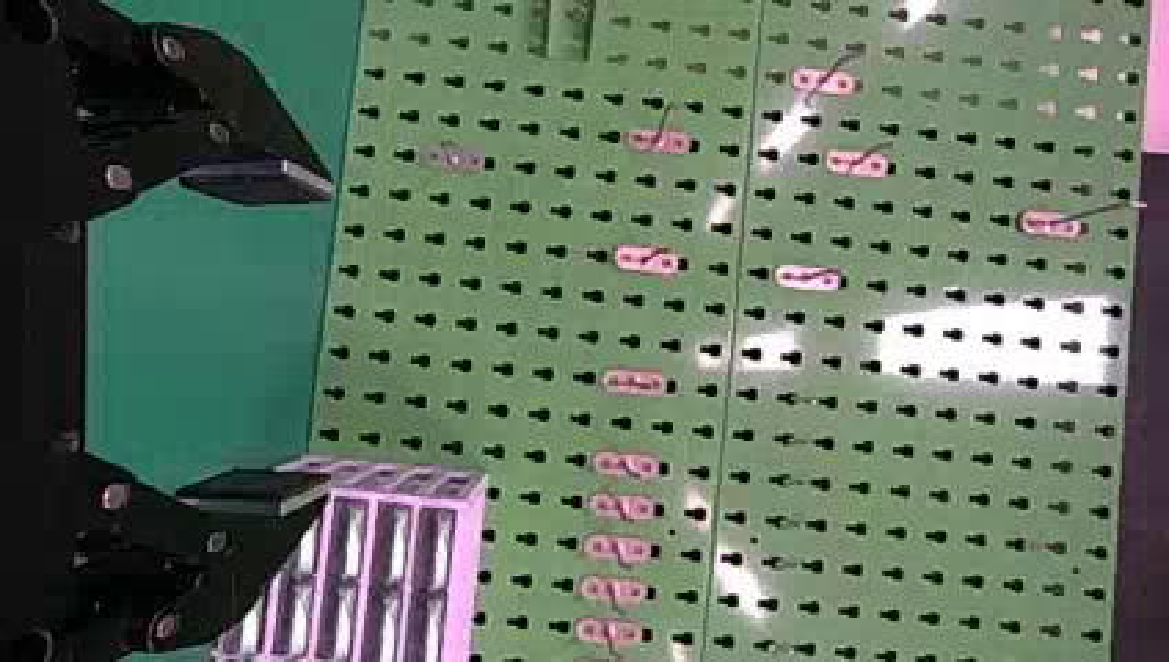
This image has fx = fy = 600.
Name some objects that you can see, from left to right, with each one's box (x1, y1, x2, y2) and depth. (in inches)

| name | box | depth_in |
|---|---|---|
| green metal pegboard | [312, 0, 1147, 662] | 28.6 |
| pink pegboard hook | [419, 141, 488, 174] | 28.8 |
| pink pegboard hook | [576, 618, 642, 648] | 28.0 |
| pink pegboard hook | [579, 576, 651, 607] | 28.0 |
| pink pegboard hook | [584, 532, 656, 565] | 28.1 |
| pink pegboard hook | [590, 494, 659, 521] | 28.2 |
| pink pegboard hook | [593, 452, 662, 480] | 28.2 |
| pink pegboard hook | [601, 367, 667, 397] | 28.6 |
| pink pegboard hook | [615, 245, 681, 276] | 28.7 |
| pink pegboard hook | [629, 105, 692, 154] | 28.9 |
| pink pegboard hook | [775, 265, 844, 292] | 28.8 |
| pink pegboard hook | [791, 69, 860, 97] | 29.2 |
| pink pegboard hook | [824, 143, 891, 179] | 29.1 |
| pink pegboard hook | [1017, 210, 1089, 240] | 29.0 |

